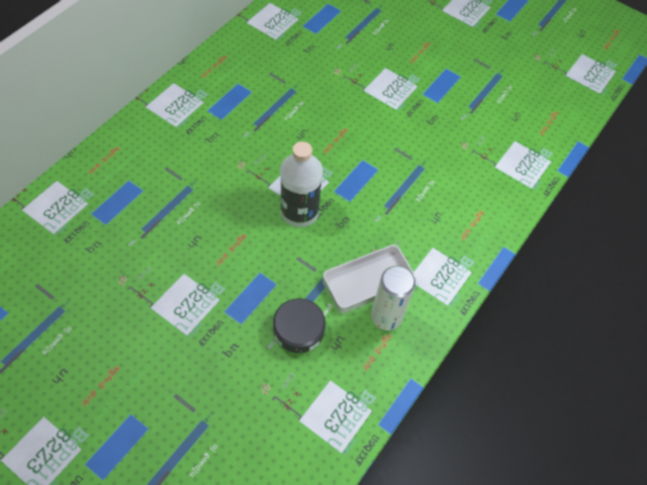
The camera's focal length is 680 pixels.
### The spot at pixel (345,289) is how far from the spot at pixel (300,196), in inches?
6.9

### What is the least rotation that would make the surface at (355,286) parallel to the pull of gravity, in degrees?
90

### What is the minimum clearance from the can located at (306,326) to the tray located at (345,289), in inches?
1.2

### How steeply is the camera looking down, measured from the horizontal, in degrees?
59

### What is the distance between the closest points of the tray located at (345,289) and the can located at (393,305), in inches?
0.3

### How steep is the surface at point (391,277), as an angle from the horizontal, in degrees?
0

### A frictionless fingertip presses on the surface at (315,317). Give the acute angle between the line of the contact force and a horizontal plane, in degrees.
90

